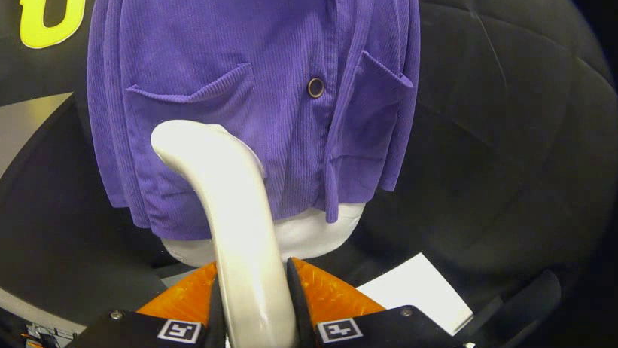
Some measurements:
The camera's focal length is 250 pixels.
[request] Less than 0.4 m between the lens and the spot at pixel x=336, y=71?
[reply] Yes.
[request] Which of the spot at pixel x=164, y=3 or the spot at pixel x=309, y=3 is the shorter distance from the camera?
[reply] spot at pixel x=164, y=3
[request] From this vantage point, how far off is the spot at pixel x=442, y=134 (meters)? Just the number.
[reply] 0.624
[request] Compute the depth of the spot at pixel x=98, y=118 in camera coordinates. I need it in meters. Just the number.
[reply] 0.203
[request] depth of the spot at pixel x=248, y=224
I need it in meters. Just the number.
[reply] 0.119
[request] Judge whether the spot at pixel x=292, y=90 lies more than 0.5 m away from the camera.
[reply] No.
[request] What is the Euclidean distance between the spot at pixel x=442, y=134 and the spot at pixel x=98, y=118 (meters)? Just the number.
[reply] 0.758
